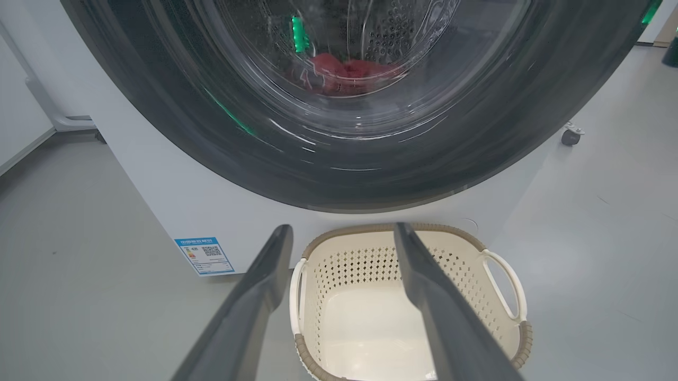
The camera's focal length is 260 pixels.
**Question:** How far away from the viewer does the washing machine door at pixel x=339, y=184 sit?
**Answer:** Around 12.0 inches.

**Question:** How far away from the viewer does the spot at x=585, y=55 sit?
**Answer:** Around 8.7 inches.

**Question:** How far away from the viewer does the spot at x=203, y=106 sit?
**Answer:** Around 9.5 inches.

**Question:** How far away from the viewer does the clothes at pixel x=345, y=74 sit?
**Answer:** Around 12.8 inches.

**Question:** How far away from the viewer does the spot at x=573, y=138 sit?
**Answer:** Around 33.5 inches.

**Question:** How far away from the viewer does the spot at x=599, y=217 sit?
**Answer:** Around 24.1 inches.

